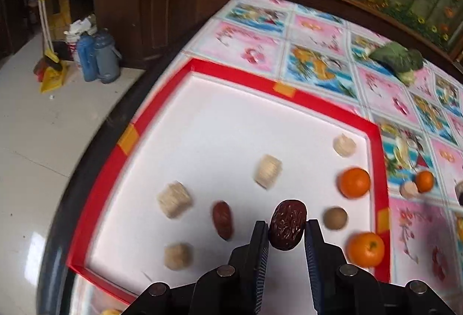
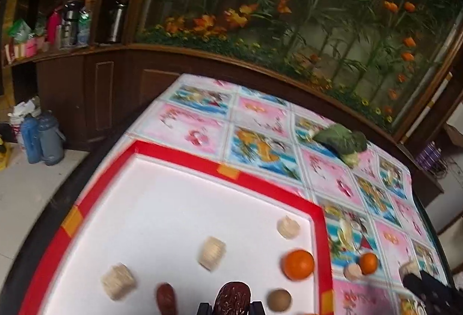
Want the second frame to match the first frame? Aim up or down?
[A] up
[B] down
[B]
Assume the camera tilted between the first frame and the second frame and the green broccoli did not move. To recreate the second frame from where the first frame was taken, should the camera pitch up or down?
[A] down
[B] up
[B]
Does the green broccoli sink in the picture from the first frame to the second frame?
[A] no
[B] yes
[B]
